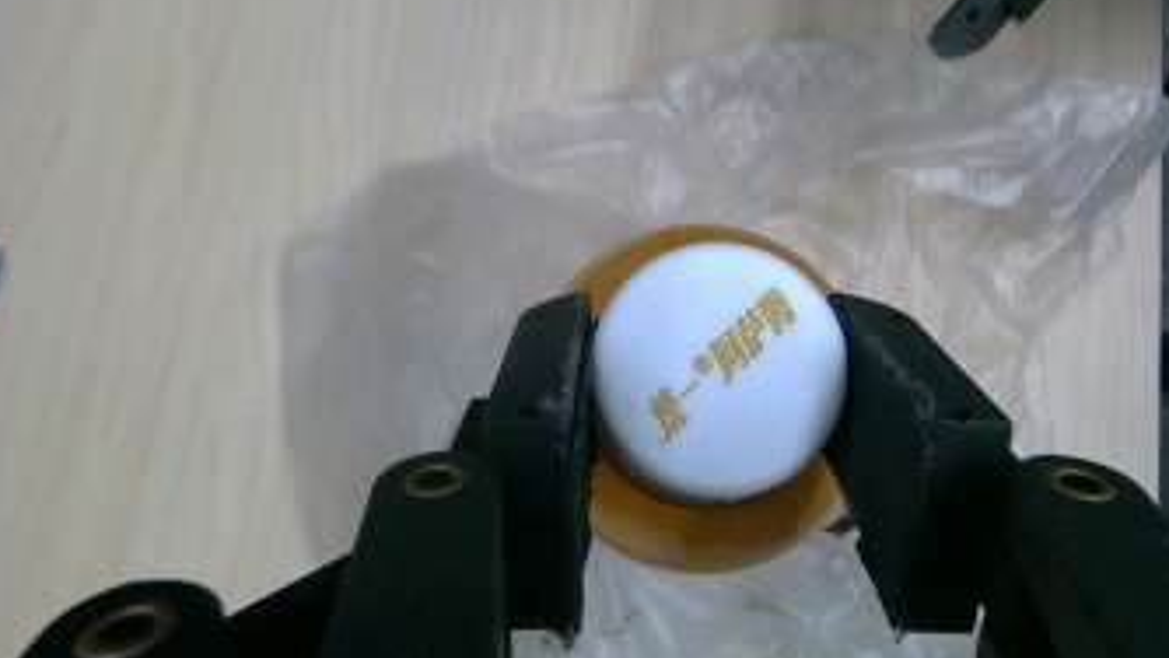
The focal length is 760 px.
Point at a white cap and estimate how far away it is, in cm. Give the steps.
Location: (719, 344)
Edge pixels: (721, 243), (721, 502)
Span in the image = 502 − 243 = 259 px
Physical span ≈ 3.1 cm
Depth = focal length × physical span ÷ span in the image = 760 × 3.1 ÷ 259 = 9.1 cm
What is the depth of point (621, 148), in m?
0.312
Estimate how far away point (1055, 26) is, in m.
0.324
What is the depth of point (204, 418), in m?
0.319
